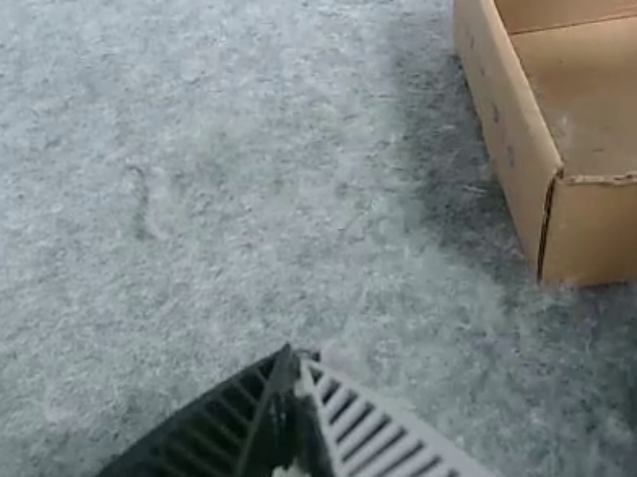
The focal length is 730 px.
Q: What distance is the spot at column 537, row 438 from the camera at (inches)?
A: 7.9 in
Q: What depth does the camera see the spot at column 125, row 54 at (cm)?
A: 37.6 cm
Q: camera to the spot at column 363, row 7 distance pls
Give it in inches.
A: 14.7 in
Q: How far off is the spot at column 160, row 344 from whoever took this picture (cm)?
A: 24.4 cm
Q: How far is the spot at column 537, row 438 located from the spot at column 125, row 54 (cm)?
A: 27.9 cm
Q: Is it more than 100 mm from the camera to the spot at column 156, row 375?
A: yes
